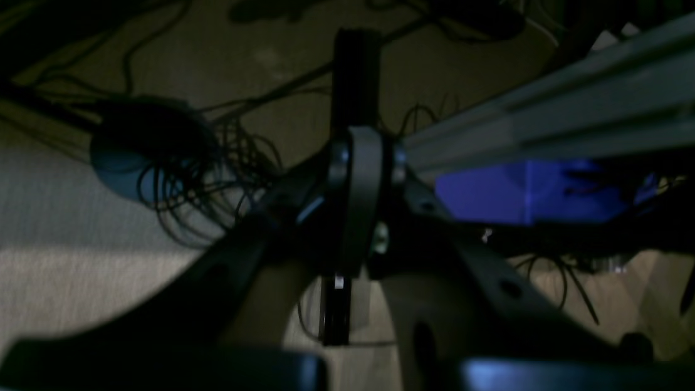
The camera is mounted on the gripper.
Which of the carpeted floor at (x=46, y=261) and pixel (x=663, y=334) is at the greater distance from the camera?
pixel (x=663, y=334)
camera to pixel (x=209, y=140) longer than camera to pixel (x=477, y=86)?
no
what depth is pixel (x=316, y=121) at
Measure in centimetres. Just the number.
89.6
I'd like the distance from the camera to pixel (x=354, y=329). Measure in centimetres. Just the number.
91.6
